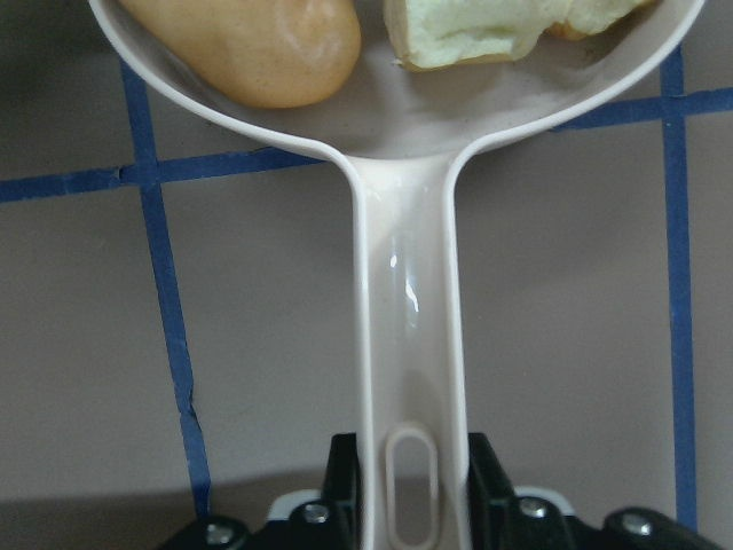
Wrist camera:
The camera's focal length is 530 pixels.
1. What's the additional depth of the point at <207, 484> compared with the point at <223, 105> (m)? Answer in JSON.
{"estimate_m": 0.051}
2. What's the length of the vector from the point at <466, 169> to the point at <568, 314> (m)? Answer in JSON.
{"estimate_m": 0.082}
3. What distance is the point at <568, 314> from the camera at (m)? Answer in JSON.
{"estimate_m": 0.247}
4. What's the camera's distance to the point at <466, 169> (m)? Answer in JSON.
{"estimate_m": 0.239}
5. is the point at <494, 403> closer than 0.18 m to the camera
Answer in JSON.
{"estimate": false}
